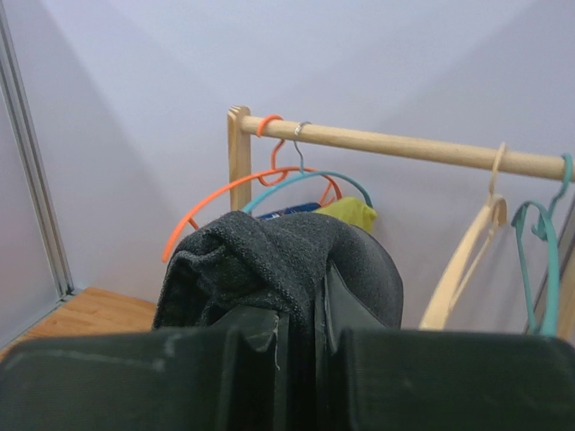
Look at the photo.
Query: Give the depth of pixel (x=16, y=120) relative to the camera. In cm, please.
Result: 92.5 centimetres.
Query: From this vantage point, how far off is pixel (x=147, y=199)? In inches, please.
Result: The camera is 37.0 inches from pixel (x=147, y=199).
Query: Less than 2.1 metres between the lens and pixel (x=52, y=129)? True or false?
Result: true
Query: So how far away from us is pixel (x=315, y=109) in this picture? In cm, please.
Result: 72.7 centimetres.
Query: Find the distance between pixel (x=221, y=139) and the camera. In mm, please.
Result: I'd say 814 millimetres.
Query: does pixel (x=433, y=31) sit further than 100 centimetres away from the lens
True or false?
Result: false
